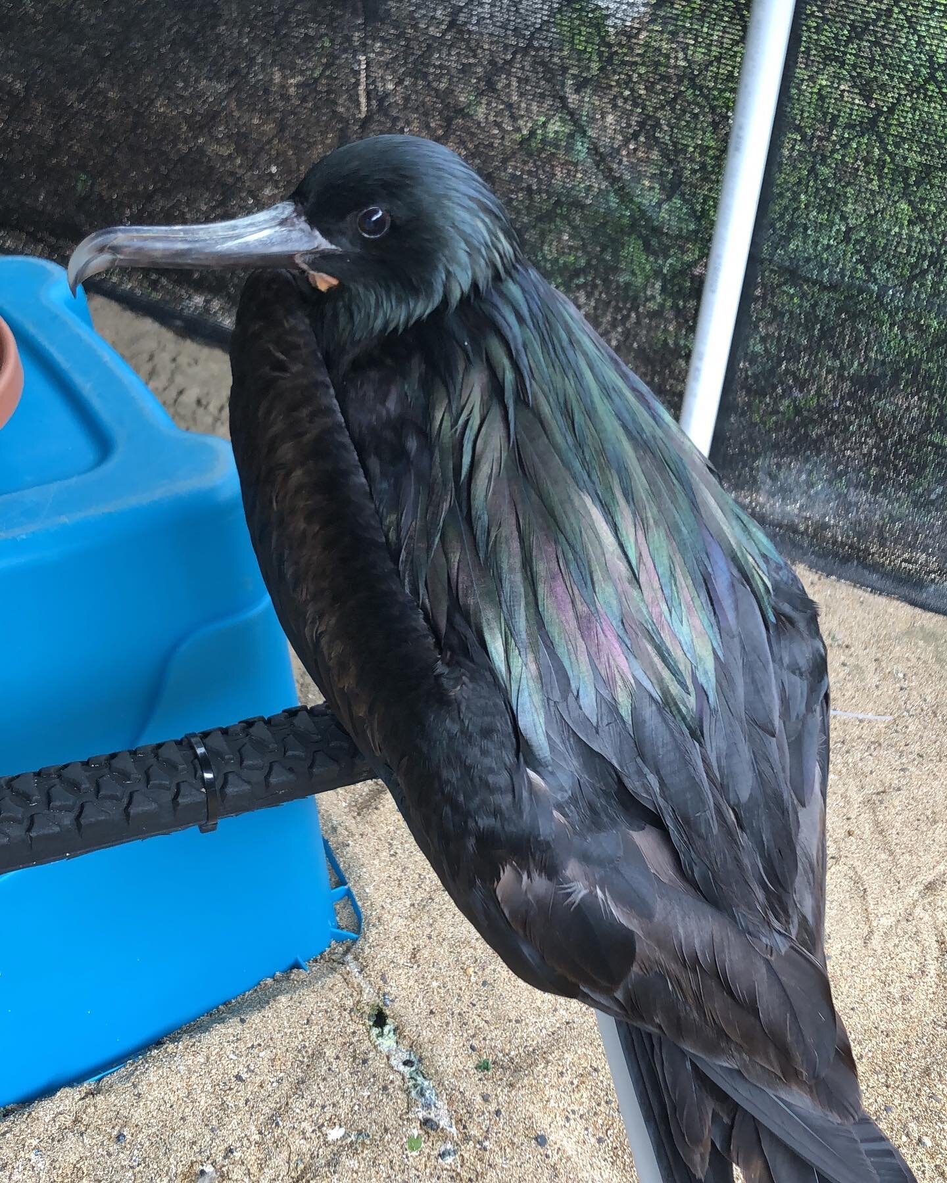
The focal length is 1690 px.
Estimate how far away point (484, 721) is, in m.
0.690
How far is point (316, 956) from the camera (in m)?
0.972
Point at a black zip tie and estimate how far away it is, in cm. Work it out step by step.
Pixel: (206, 783)
Edge pixels: (198, 735), (214, 828)
Span in the image = √((214 - 198)² + (828 - 735)²) = 94 px
Real span ≈ 4.3 cm
Distance = focal length · real span / span in the image = 1690 · 4.3 / 94 = 77.3 cm
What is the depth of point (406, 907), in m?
0.997
